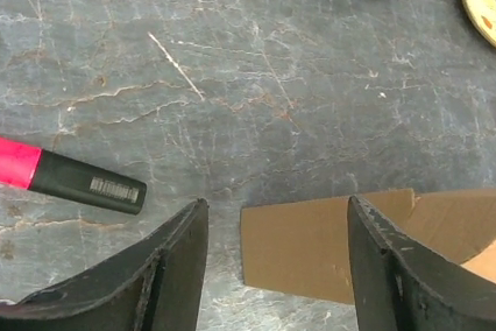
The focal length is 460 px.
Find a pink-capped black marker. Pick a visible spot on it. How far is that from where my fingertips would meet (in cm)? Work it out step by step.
Where the fingertips would meet: pixel (277, 210), depth ~ 14.9 cm
Pink-capped black marker: pixel (8, 162), depth ~ 27.5 cm
Ahead = object depth - fingertip depth = 27.5 - 14.9 = 12.6 cm
Right of the fingertips ~ -16.5 cm
Down from the fingertips ~ -1.3 cm
Distance = sqrt(ahead**2 + right**2 + down**2) = sqrt(12.6**2 + (-16.5)**2 + (-1.3)**2) = 20.8 cm
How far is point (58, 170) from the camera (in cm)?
29.1
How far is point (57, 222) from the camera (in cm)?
30.0
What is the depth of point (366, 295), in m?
0.113
